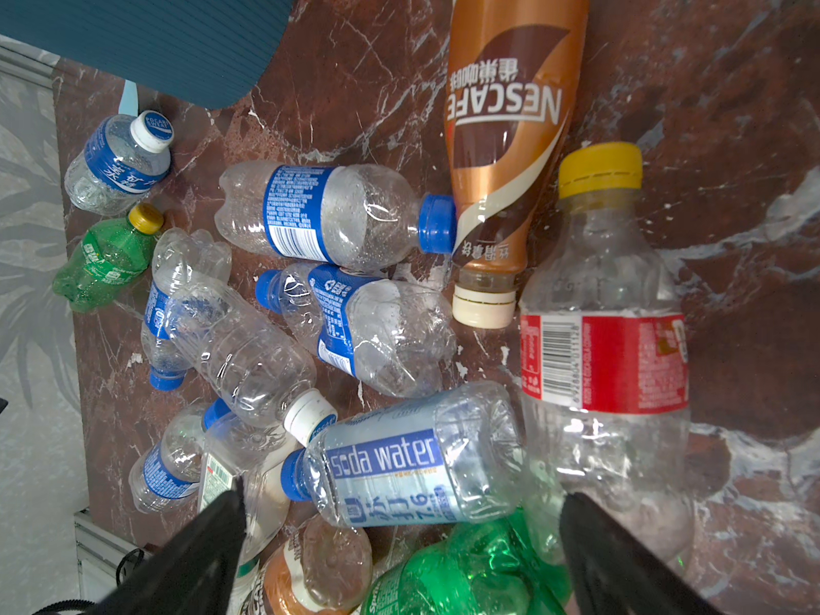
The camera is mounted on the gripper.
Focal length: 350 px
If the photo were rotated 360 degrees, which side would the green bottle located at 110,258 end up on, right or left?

left

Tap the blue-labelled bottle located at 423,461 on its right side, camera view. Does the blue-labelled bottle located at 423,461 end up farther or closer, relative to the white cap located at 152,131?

closer

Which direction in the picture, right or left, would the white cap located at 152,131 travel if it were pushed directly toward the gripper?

right

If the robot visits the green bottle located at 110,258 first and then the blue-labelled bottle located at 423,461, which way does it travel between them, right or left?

right

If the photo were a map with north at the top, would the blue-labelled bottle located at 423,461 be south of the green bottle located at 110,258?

yes

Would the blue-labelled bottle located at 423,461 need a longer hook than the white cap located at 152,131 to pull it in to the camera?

no

